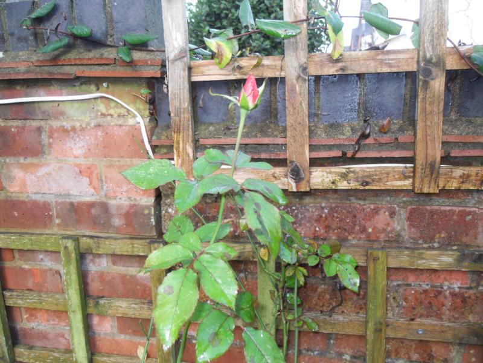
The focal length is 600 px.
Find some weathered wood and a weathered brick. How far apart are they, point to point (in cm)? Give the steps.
Weathered wood: at (323, 64), depth: about 108.8 cm
Weathered brick: at (105, 216), depth: about 124.3 cm
Offset across the image: about 51.4 cm
Depth offset = 124.3 - 108.8 = 15.5 cm
Straight-line distance = sqrt(offset across the image^2 + depth offset^2) = sqrt(51.4^2 + 15.5^2) = 53.7 cm
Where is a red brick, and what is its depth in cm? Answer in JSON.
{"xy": [346, 221], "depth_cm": 116.3}
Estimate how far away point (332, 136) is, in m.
1.135
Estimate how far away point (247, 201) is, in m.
0.845
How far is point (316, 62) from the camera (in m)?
1.090
